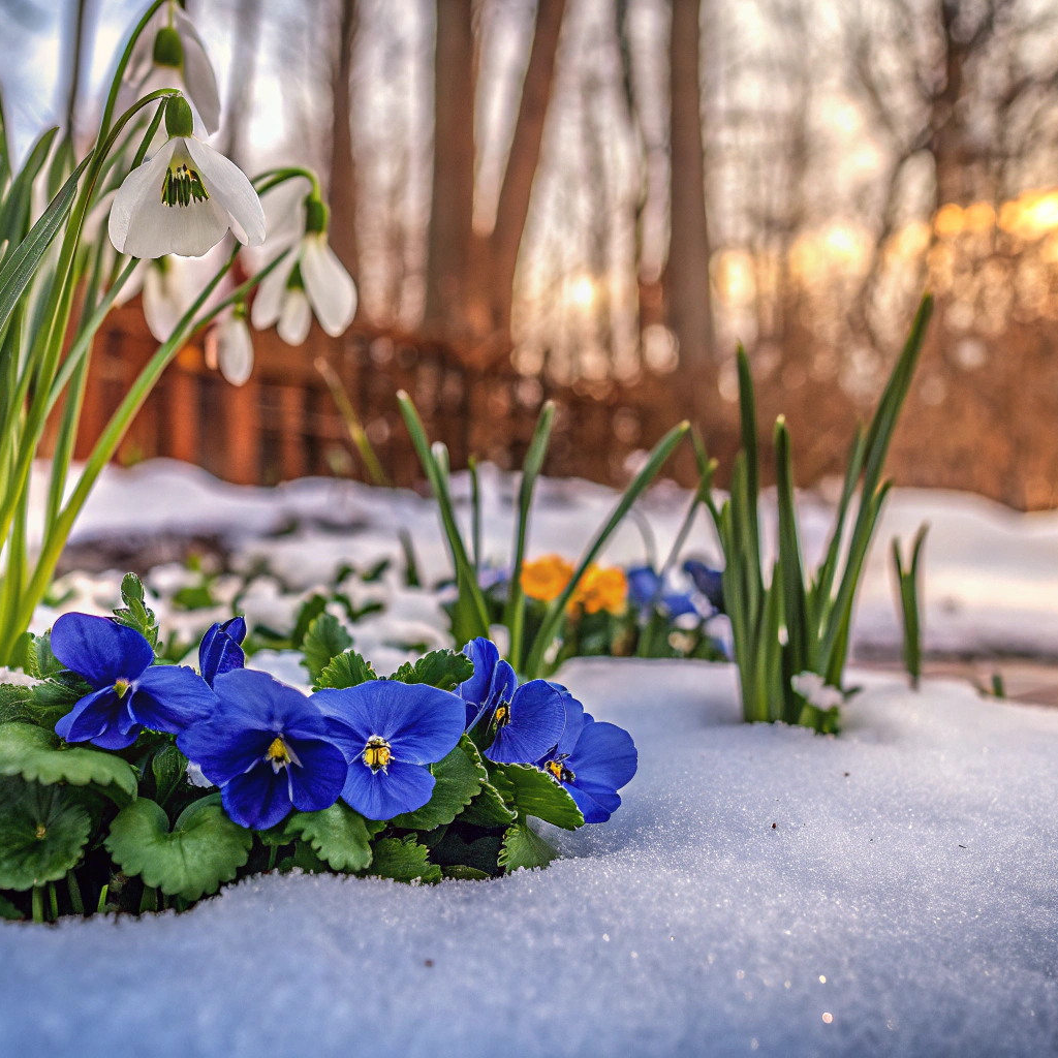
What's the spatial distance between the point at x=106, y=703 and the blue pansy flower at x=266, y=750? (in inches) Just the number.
1.2
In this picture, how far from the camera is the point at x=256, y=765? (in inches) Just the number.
8.2
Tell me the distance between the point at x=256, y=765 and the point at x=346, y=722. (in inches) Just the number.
0.7
